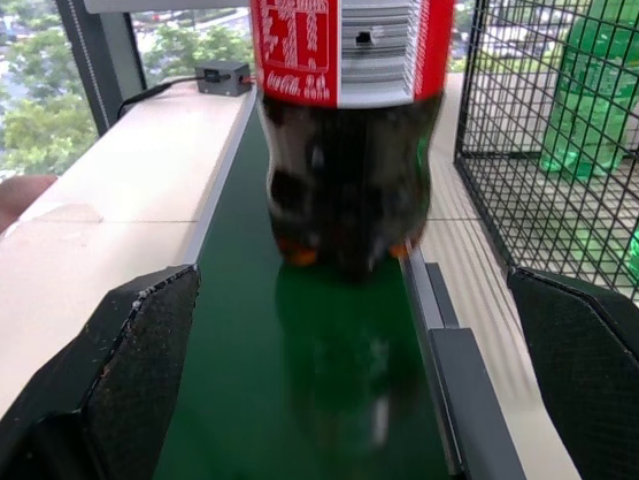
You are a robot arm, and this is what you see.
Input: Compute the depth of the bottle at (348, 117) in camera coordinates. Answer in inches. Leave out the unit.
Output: 5.5
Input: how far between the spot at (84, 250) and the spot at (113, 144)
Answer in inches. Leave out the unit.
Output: 7.6
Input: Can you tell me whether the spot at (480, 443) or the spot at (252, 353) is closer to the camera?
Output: spot at (480, 443)
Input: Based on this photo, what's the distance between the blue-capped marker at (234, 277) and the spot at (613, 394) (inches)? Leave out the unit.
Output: no blue-capped marker in view
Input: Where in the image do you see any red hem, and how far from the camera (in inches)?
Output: not in view
